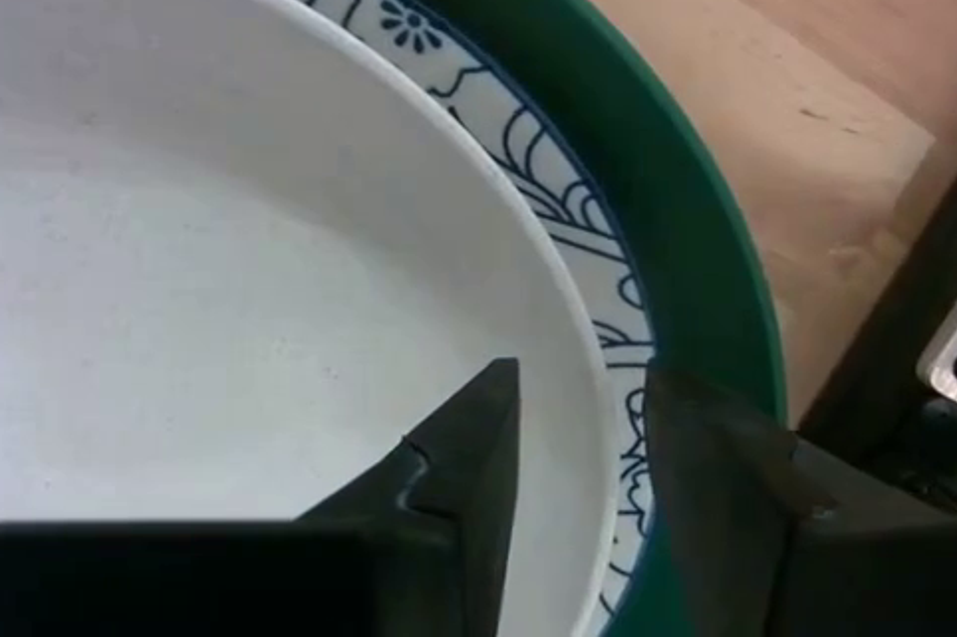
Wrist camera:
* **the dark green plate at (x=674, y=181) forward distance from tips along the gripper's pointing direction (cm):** 3.2
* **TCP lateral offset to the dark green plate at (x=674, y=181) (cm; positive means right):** 1.6
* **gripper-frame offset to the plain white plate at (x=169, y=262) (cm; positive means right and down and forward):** [-8.5, -1.3, 2.6]
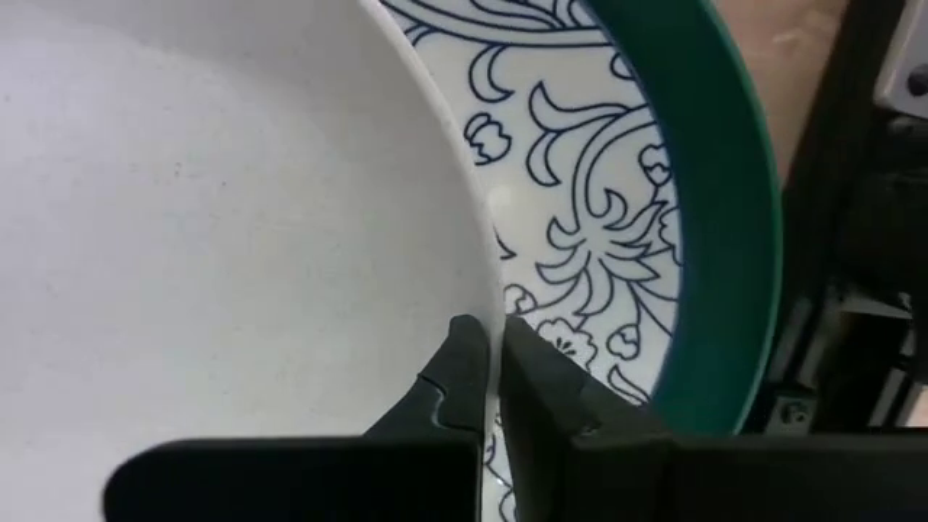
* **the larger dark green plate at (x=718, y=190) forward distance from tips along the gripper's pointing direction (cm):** 4.4
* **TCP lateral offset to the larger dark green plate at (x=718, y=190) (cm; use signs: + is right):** 6.7
